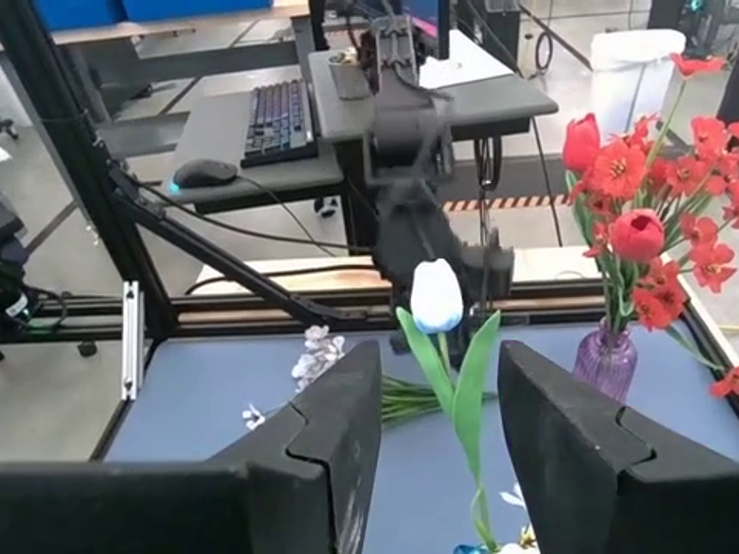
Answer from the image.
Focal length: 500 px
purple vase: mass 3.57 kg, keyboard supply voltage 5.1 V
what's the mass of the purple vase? The purple vase's mass is 3.57 kg.
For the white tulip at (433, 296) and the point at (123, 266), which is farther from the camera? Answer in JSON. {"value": "point at (123, 266)"}
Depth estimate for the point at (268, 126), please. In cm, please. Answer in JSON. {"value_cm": 109.4}
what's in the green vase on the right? The vase is purple; it holds red flowers.
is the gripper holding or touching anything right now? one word Unclear
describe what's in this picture A black two-fingered gripper is over a blue-grey work surface with a white and blue tulip between its fingers, loose white flowers, a purple vase of red flowers, and a keyboard and mouse on a desk behind.
